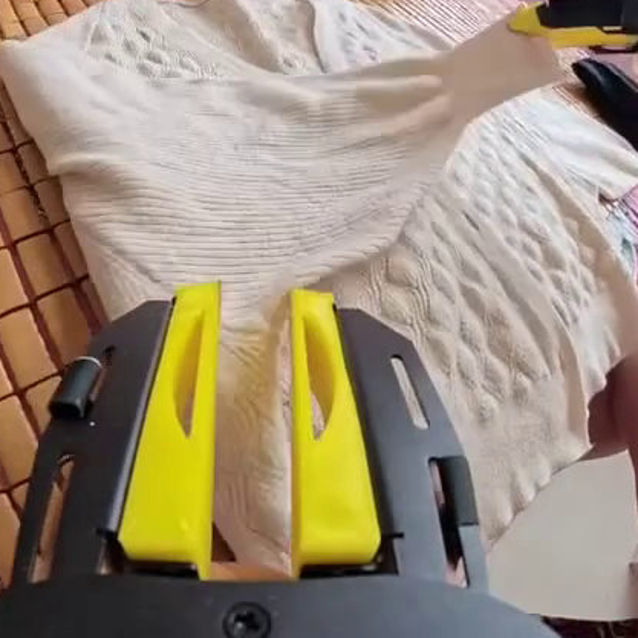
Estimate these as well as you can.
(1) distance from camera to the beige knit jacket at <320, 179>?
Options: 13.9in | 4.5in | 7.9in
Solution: 13.9in
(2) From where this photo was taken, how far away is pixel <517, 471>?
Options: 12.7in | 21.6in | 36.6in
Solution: 12.7in
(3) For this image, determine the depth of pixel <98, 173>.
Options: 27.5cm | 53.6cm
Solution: 27.5cm
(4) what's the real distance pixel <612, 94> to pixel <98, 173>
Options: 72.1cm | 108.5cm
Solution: 108.5cm
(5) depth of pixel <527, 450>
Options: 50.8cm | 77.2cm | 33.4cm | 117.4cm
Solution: 33.4cm
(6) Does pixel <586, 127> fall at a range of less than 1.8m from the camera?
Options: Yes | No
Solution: Yes
